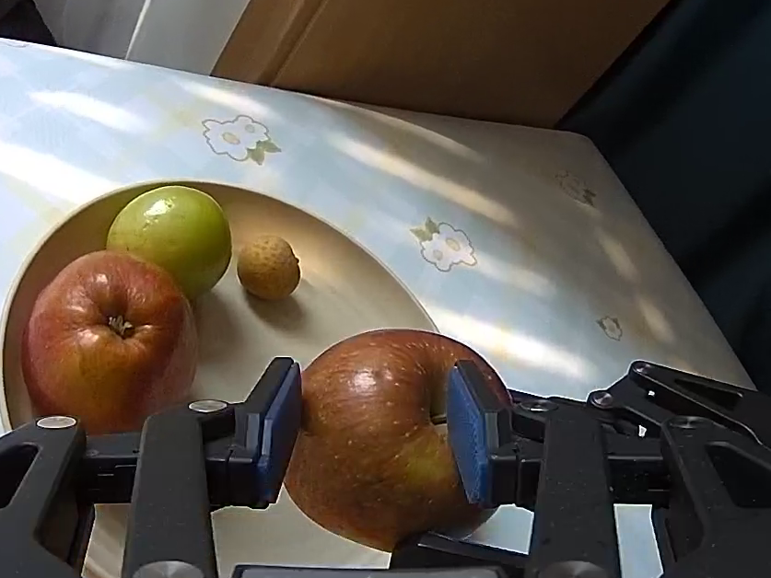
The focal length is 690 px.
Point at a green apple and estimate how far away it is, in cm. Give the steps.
Position in the image: (169, 236)
Edges: (128, 203), (229, 266)
Size in pixels = sqrt((229 - 128)^2 + (266 - 203)^2) = 119 px
Real size ≈ 4.5 cm
Distance = focal length * real size / size in pixels = 690 * 4.5 / 119 = 26.1 cm
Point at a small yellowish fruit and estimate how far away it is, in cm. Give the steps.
Position in the image: (271, 268)
Edges: (268, 233), (268, 302)
Size in pixels = 302 - 233 = 69 px
Real size ≈ 3.0 cm
Distance = focal length * real size / size in pixels = 690 * 3.0 / 69 = 30.0 cm
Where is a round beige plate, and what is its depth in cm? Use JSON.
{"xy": [347, 254], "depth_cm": 32.0}
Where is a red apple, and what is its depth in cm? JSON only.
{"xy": [110, 337], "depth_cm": 18.7}
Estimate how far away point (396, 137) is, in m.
0.46
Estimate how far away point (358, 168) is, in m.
0.41
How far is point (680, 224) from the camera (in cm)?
62.9
